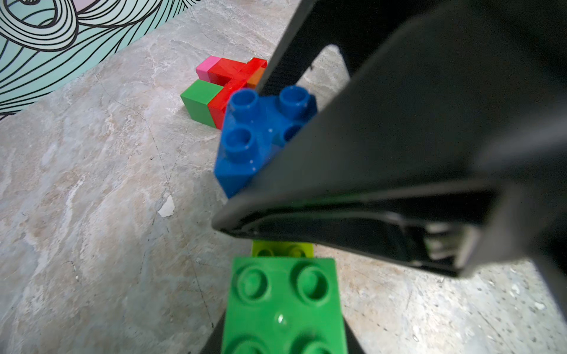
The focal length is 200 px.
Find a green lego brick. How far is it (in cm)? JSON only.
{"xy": [284, 316], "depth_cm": 5.8}
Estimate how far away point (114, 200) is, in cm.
19.3
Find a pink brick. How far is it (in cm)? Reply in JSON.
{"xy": [211, 60], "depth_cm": 25.6}
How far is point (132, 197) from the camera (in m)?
0.193
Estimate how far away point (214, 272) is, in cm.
15.2
